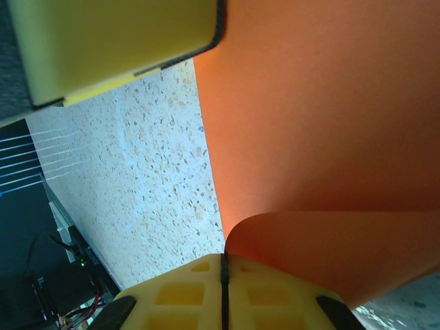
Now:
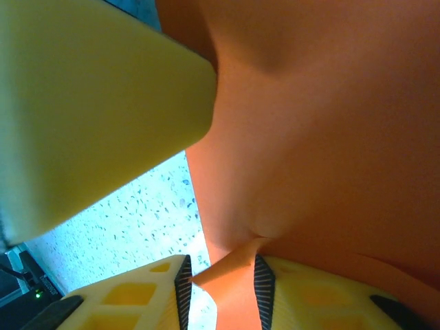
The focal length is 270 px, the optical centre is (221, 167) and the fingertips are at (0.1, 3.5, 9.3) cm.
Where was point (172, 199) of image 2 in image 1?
[190, 149]
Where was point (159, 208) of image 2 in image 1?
[179, 161]
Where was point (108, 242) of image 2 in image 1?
[138, 204]
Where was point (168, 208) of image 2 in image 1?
[187, 159]
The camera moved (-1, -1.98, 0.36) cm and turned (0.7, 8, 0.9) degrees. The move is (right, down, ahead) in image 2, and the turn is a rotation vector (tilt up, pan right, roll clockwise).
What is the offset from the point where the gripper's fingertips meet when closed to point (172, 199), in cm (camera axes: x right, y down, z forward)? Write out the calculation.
In image 1: (190, 149)
Lens distortion: small
Corrected for the turn = (190, 149) rotated by (-0.7, -8, -0.9) degrees = (151, 153)
Parallax in y = 153 - 199 = -46 px
Pixels from centre = 153 - 167 = -14 px
Depth = (focal length × move down - pixels from centre × move ahead) / parallax = (270 × (-1.98) - (-14) × 0.36) / (-46) = (-534.6 - (-5.04)) / (-46) = -529.56 / (-46) = 11.5 cm
Right of the camera = (x - centre x) × depth / focal length = (172 - 221) × 11.5 / 270 = -2.1 cm
Down from the camera = (y - centre y) × depth / focal length = (199 - 167) × 11.5 / 270 = 1.4 cm
Offset = (right, down, depth) - fingertips = (-2.1, 1.4, 11.5) - (0.1, 3.5, 9.3) = (-2.2, -2.1, 2.2) cm
Is that point where the fingertips would close? no
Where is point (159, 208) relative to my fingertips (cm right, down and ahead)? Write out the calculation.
In image 1: (179, 161)
Lens distortion: small
Corrected for the turn = (179, 161) rotated by (-0.7, -8, -0.9) degrees = (139, 165)
Parallax in y = 165 - 208 = -43 px
Pixels from centre = 165 - 167 = -2 px
Depth = (focal length × move down - pixels from centre × move ahead) / parallax = (270 × (-1.98) - (-2) × 0.36) / (-43) = (-534.6 - (-0.72)) / (-43) = -533.88 / (-43) = 12.4 cm
Right of the camera = (x - centre x) × depth / focal length = (159 - 221) × 12.4 / 270 = -2.8 cm
Down from the camera = (y - centre y) × depth / focal length = (208 - 167) × 12.4 / 270 = 1.9 cm
Offset = (right, down, depth) - fingertips = (-2.8, 1.9, 12.4) - (0.1, 3.5, 9.3) = (-2.9, -1.6, 3.1) cm
Is that point where the fingertips would close? no
